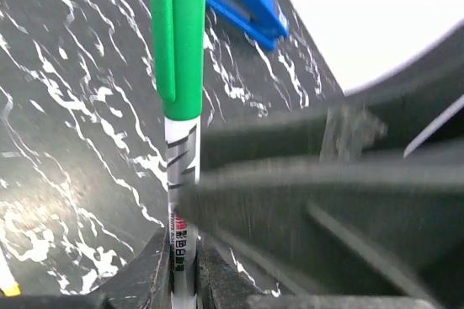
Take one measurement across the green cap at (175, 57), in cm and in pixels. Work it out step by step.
Actual size ≈ 1.2 cm
Endpoints: (154, 57), (203, 57)
Size in pixels = 203 − 154 = 49 px
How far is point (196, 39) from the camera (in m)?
0.07
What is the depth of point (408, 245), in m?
0.10
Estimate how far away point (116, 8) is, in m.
0.34
